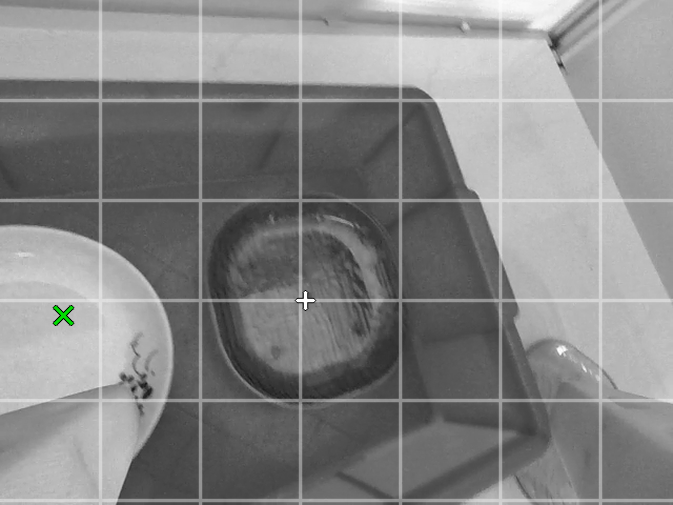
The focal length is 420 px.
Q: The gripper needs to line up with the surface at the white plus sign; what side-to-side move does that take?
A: left by 2.5 cm
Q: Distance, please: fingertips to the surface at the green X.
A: 21.0 cm
